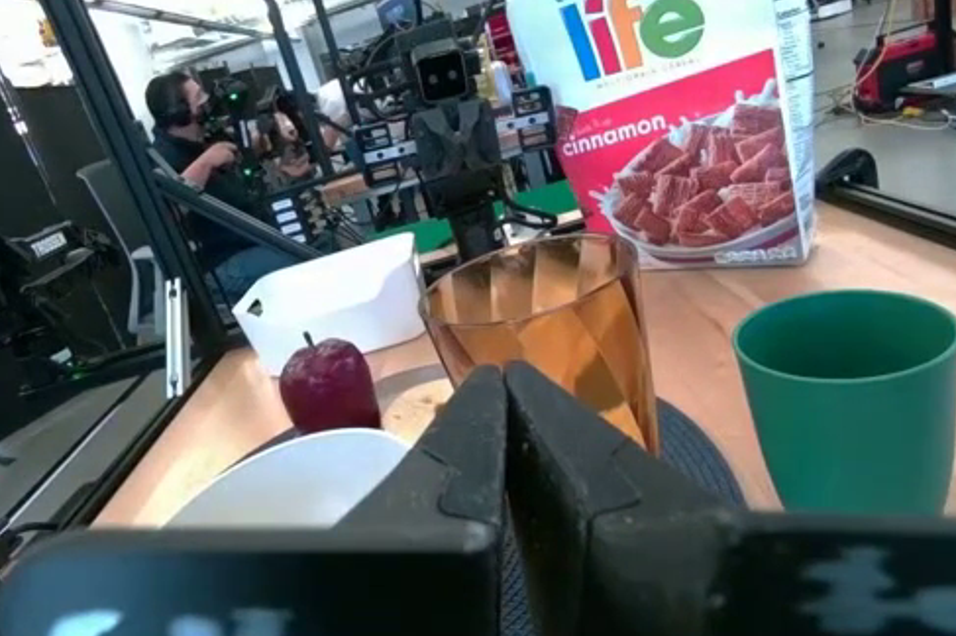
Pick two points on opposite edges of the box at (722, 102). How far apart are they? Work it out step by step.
Physical size: about 20.9 cm
Opposite edges: (558, 105), (811, 101)
Size in the image = sqrt((811 - 558)^2 + (105 - 101)^2) = 253 px
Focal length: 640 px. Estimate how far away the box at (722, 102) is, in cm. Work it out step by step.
Distance = focal length * physical size / size in the image = 640 * 20.9 / 253 = 52.9 cm
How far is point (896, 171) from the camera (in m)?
3.14
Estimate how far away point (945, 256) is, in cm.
48.8
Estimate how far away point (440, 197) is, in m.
0.73
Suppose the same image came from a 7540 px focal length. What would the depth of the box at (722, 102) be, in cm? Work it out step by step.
Distance = focal length * physical size / size in the image = 7540 * 20.9 / 253 = 622.9 cm
